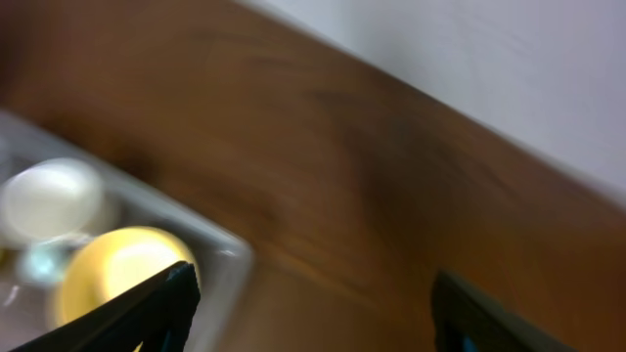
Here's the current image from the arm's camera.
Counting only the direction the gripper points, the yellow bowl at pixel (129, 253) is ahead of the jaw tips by 18.0 cm.
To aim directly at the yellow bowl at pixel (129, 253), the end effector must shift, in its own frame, down.
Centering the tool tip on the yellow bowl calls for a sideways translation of 18.1 cm to the left.
